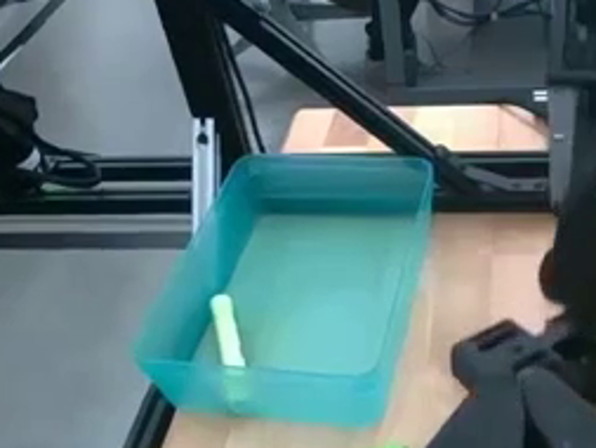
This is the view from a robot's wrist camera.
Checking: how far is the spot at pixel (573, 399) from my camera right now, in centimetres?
8.9 cm
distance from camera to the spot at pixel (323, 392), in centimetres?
53.6 cm
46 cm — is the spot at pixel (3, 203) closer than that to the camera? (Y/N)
N
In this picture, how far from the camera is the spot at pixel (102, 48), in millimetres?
3262 mm
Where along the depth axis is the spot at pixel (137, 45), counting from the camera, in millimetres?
3220 mm
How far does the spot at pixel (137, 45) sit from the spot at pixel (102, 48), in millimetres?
146 mm
